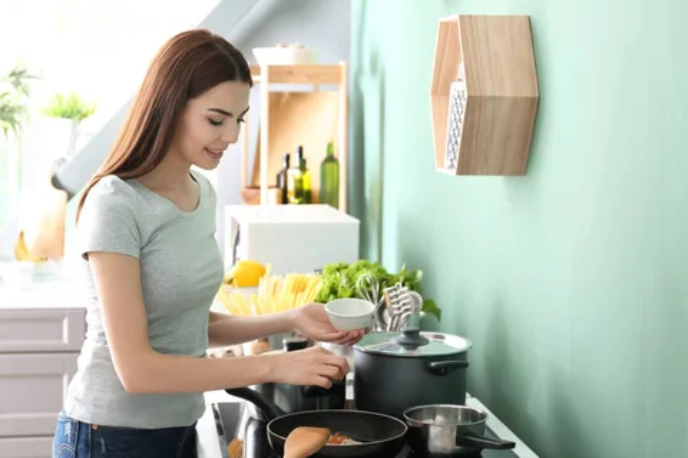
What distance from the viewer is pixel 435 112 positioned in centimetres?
219

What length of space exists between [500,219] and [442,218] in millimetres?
520

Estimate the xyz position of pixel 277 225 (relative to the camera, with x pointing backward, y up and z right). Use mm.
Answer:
(-3059, 11, -202)

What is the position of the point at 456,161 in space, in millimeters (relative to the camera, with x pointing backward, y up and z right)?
(-1930, 130, 216)

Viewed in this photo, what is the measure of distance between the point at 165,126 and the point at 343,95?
6.84ft

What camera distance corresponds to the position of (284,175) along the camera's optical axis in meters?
3.73

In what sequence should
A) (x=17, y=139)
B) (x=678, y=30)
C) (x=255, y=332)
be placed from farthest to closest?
(x=17, y=139) > (x=255, y=332) > (x=678, y=30)

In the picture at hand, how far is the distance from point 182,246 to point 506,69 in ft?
2.22

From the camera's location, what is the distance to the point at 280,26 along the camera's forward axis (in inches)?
162

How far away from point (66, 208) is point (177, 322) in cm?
243

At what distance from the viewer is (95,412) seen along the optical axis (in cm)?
170

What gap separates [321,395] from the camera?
185 centimetres

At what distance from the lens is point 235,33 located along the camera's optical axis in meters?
4.12

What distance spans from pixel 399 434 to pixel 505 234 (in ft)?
1.91

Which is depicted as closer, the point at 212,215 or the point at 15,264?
the point at 212,215

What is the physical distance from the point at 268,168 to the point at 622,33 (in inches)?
97.7

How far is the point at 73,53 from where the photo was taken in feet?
14.8

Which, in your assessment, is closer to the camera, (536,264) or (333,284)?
(536,264)

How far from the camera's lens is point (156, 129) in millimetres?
1687

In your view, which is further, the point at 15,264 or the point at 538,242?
the point at 15,264

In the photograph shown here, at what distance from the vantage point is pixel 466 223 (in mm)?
2361

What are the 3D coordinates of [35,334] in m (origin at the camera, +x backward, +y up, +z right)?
(-3.32, -0.35, -1.01)

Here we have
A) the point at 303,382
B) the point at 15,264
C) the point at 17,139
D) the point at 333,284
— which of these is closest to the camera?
the point at 303,382
